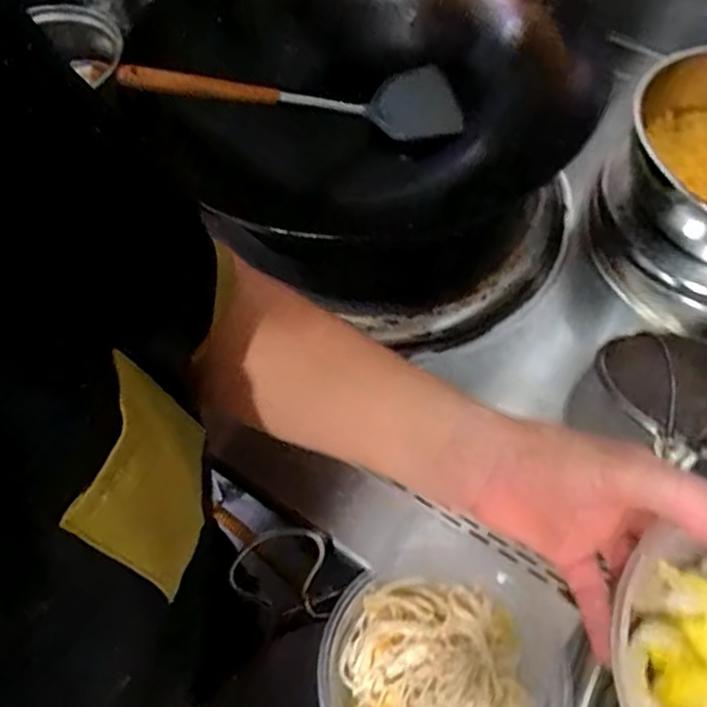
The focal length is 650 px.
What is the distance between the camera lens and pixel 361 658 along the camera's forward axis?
40.6 centimetres

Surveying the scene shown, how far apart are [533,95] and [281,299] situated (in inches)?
19.32

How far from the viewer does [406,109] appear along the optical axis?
69.7cm

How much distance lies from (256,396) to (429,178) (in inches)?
15.36

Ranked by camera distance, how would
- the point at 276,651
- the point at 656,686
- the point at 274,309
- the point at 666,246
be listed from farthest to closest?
1. the point at 666,246
2. the point at 276,651
3. the point at 274,309
4. the point at 656,686

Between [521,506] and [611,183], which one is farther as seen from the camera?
[611,183]

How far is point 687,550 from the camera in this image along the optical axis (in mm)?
314

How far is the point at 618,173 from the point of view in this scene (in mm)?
689

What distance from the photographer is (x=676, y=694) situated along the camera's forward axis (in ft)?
0.92

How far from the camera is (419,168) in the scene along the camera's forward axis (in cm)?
68.3

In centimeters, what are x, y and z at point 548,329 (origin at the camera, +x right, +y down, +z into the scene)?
(22.3, -2.7, 75.0)

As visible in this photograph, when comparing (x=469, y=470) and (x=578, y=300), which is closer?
(x=469, y=470)

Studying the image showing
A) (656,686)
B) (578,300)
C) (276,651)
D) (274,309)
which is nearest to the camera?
(656,686)

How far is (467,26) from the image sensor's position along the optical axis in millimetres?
755

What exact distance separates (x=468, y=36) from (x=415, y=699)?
0.69 m

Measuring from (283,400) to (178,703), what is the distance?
0.805 feet

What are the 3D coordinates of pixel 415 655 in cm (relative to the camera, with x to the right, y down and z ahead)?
(3.8, 18.5, 40.2)

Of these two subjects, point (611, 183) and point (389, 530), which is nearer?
point (389, 530)

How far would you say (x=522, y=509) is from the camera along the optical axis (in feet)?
1.04

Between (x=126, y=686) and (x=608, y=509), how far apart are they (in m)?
0.36

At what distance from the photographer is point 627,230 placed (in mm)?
676

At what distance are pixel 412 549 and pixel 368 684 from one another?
127mm

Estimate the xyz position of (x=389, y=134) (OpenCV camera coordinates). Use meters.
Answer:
(0.038, -0.233, 0.698)
